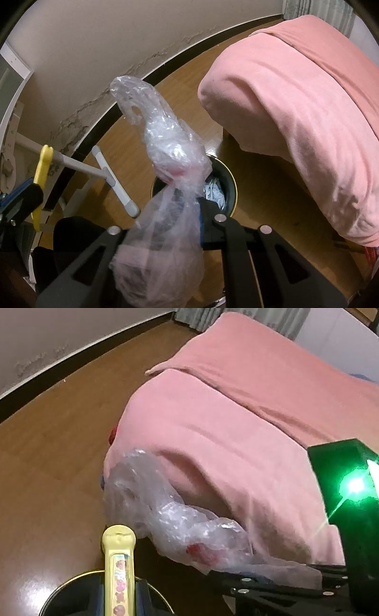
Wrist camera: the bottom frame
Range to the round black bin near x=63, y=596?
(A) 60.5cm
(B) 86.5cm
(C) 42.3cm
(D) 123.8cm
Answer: (C)
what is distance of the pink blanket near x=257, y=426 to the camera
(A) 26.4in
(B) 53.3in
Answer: (A)
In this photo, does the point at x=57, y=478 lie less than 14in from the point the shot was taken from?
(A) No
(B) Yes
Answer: (A)
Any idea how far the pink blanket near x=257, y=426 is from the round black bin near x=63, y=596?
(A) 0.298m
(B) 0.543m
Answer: (B)
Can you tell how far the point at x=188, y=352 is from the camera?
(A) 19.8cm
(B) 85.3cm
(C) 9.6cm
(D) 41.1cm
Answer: (B)
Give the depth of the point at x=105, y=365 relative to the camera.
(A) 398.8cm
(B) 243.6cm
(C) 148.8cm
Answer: (C)
